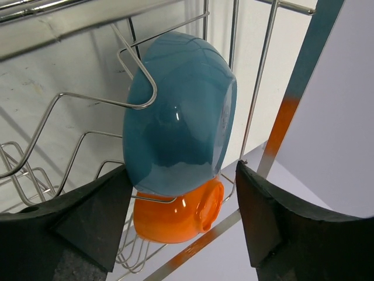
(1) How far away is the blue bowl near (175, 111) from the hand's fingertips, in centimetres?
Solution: 4.7 cm
